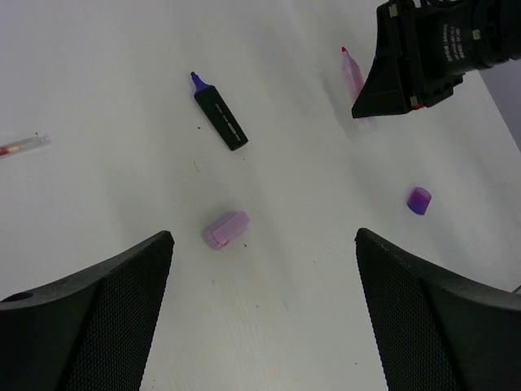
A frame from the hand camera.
How far does the arm still need to advance before the fingertips are even with the small stubby purple cap @ (420, 197), in mm? Roughly is fine.
Answer: 191 mm
Tell me the along-axis distance from the gripper's tips to the bare-tipped black marker. Measure in mm. Roughly is fine.
Answer: 225 mm
What's the sideways correction so the jaws line up with the small stubby purple cap @ (420, 197), in mm? Roughly is fine.
Answer: 212 mm right
How far laterally do the gripper fingers have to travel to be aligned with the bare-tipped black marker, in mm? Roughly is fine.
Answer: 61 mm left
